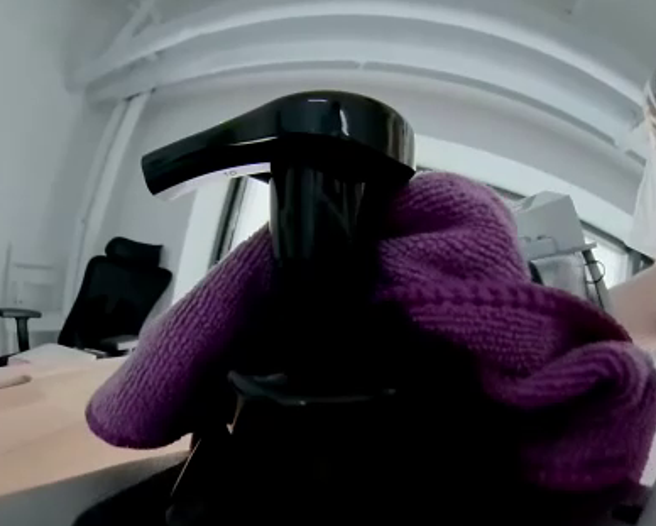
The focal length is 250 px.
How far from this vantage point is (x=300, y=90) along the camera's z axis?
131.2 cm

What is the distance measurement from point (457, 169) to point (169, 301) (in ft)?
5.643

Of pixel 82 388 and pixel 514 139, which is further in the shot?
pixel 514 139

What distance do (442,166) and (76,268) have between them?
2.239 meters

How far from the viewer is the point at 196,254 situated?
4.585 ft

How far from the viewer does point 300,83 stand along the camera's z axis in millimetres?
1323

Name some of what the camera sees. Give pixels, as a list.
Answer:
- purple cloth (504, 330)
- black soap dispenser (310, 344)

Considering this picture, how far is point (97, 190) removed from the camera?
4.150 feet

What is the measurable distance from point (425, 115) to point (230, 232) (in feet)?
4.118

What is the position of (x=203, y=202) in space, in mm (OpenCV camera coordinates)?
(-701, -371, 1398)

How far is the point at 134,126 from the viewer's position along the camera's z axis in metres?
1.378

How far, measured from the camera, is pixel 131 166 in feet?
4.839

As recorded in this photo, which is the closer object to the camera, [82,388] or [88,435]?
[88,435]

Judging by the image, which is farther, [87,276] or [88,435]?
[87,276]

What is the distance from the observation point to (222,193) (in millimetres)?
1531

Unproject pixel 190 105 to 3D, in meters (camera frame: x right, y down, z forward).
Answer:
(-0.845, -1.047, 1.456)

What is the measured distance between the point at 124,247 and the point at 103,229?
0.392 meters

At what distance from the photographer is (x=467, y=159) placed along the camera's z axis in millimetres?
1208
